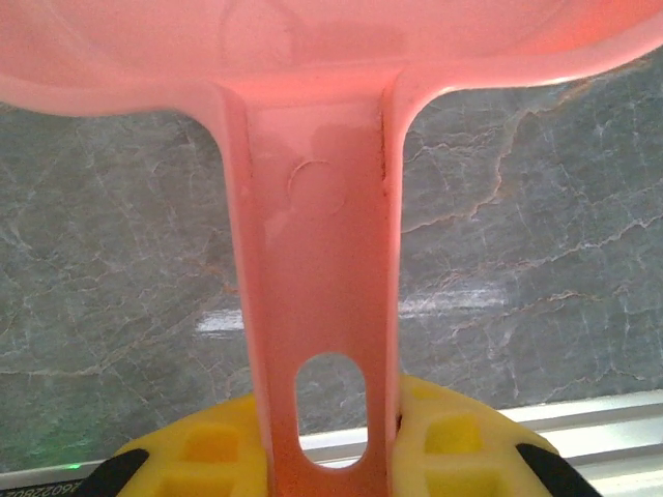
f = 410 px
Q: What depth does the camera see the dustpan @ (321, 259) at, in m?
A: 0.069 meters
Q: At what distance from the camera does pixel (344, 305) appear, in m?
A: 0.071 meters
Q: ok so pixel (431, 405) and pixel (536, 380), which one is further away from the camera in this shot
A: Pixel (536, 380)
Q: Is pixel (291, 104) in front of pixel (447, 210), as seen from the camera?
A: Yes
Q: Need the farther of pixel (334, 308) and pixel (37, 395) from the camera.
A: Pixel (37, 395)
